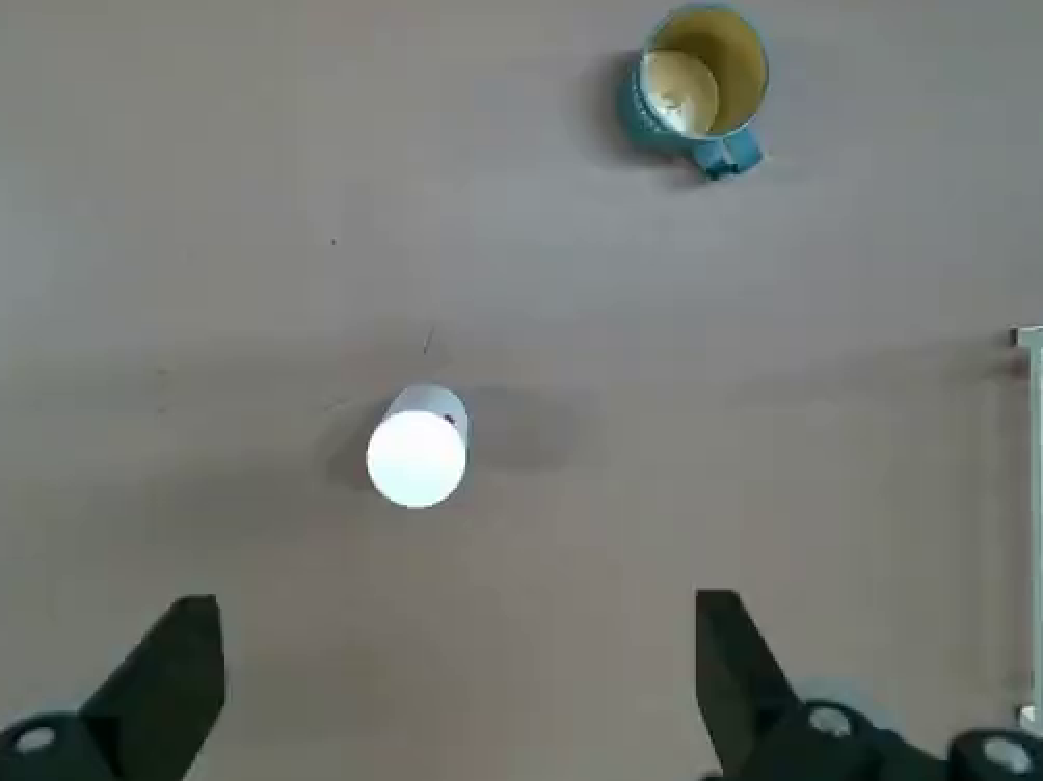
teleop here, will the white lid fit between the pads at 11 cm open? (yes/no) Yes
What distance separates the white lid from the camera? 47.2 cm
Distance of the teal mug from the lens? 56.3 cm
